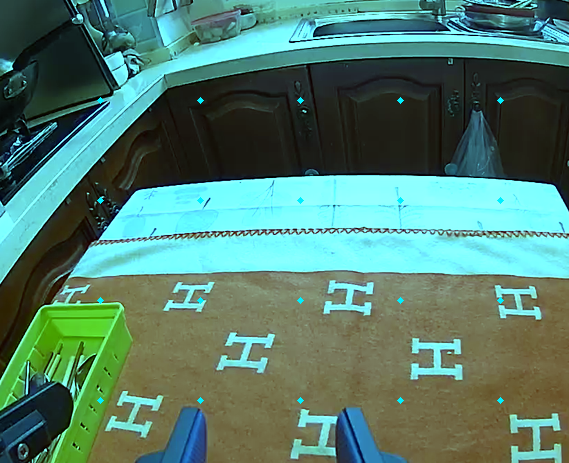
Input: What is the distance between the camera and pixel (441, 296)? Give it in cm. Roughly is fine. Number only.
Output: 39
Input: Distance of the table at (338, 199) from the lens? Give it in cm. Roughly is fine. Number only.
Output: 56
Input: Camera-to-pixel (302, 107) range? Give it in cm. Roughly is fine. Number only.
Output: 99
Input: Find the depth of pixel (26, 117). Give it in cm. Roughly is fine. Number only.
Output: 100
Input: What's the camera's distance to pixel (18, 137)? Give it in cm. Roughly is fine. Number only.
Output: 76
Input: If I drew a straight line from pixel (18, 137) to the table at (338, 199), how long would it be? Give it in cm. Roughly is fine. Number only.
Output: 68
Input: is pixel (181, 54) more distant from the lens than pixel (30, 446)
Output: Yes.
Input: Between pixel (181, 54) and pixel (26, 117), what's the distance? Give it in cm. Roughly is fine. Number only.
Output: 47
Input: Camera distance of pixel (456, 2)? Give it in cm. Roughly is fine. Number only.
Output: 119
